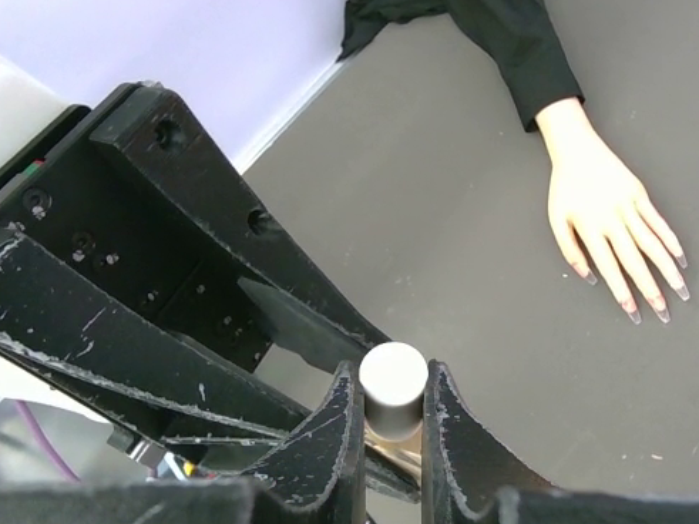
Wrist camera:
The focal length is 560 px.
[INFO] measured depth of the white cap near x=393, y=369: 13cm.
